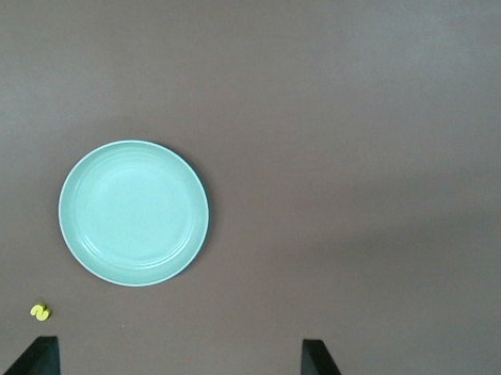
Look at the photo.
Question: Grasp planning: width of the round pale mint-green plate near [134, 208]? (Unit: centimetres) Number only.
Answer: 19.9

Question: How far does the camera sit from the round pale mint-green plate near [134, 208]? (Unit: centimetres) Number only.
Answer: 56.6

